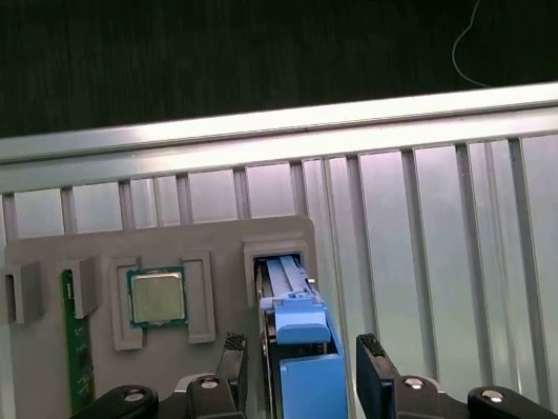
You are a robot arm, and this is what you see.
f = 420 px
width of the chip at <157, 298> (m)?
0.035 m wide.
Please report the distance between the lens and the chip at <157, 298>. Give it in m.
About 0.264 m.
